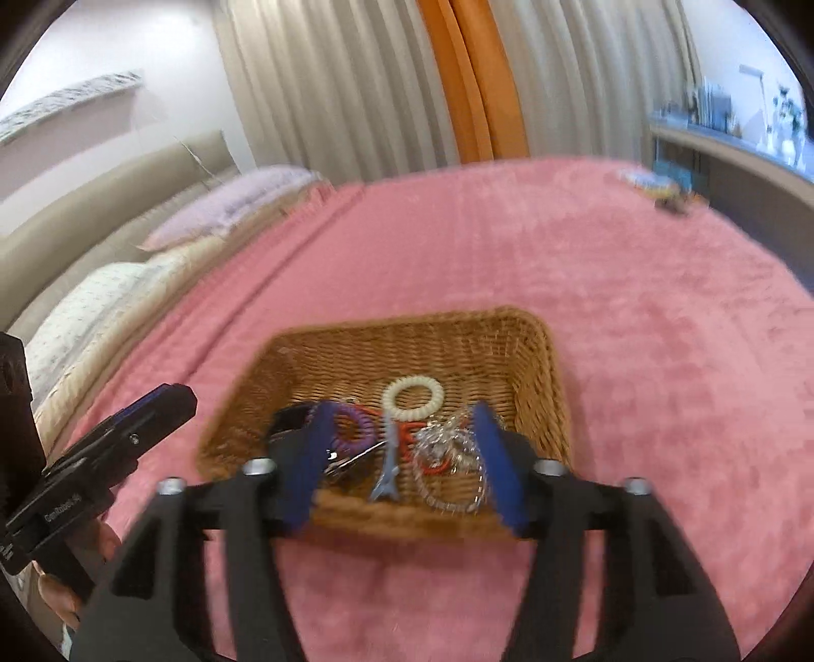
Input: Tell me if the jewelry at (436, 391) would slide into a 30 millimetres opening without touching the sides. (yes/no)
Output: No.
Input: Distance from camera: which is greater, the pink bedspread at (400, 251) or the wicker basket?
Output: pink bedspread
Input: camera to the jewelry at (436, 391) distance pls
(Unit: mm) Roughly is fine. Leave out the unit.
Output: 265
